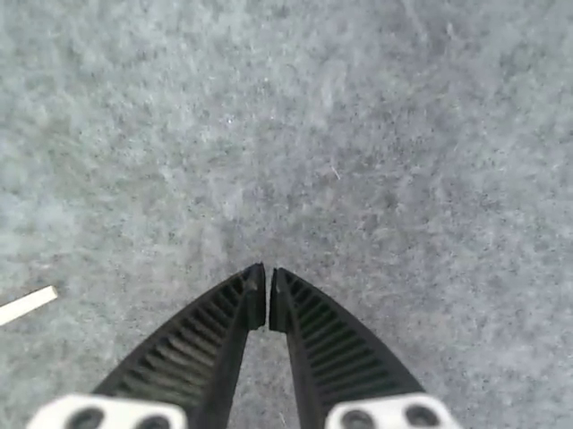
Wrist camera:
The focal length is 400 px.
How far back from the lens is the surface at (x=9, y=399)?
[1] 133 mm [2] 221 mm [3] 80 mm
[1]
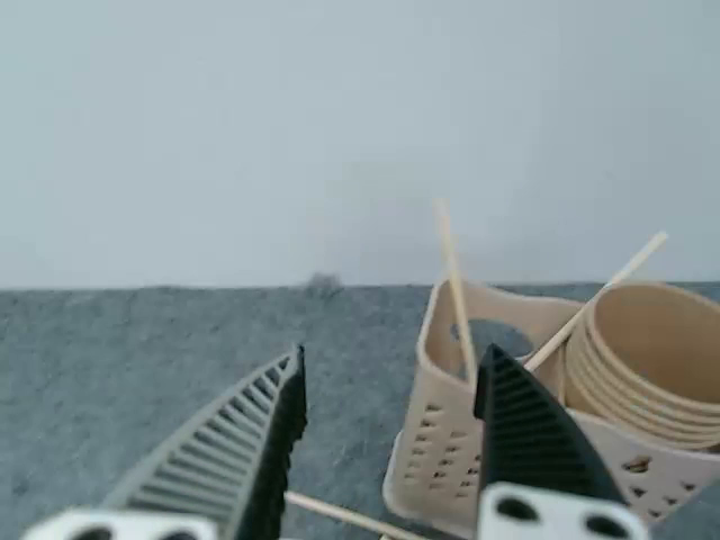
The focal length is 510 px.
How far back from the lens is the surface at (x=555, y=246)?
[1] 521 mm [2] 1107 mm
[1]
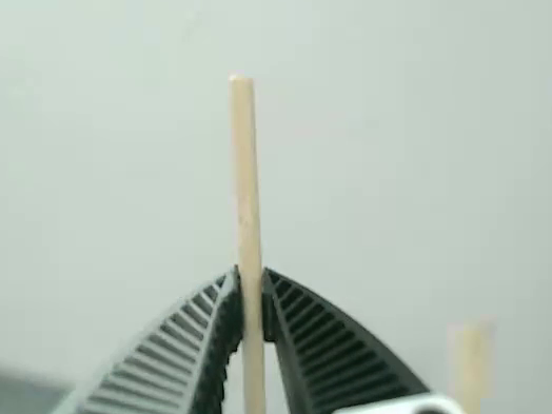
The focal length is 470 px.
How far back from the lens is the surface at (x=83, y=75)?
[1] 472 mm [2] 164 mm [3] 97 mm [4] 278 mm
[1]
